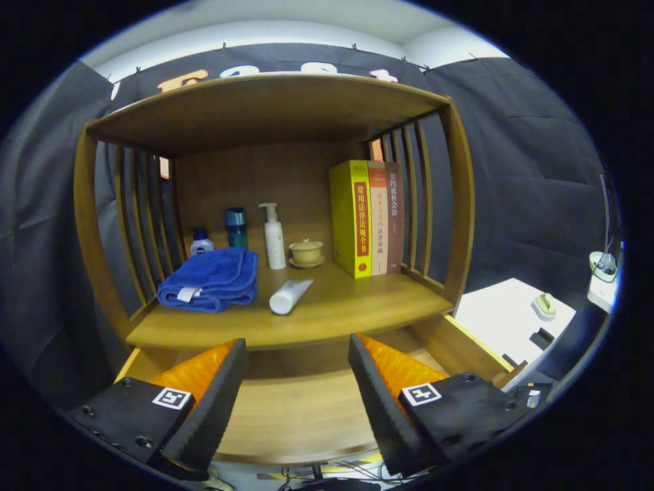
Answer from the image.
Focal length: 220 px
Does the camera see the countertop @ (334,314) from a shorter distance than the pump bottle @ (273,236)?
Yes
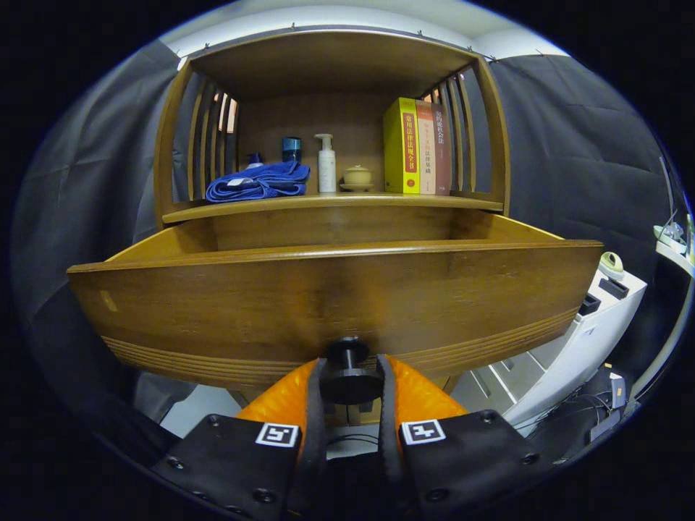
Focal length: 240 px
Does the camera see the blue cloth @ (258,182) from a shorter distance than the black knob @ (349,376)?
No
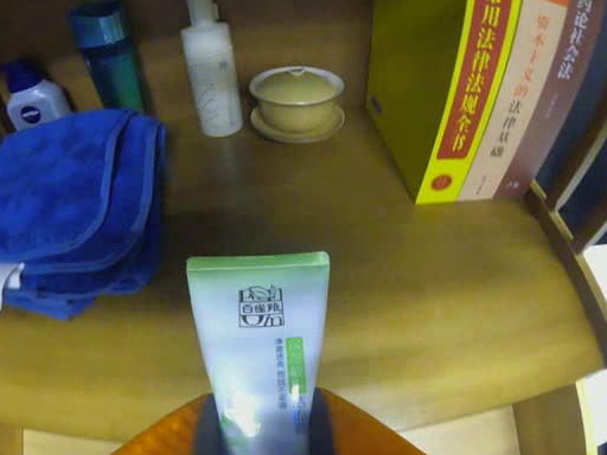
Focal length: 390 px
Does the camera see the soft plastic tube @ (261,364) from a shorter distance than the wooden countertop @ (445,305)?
Yes
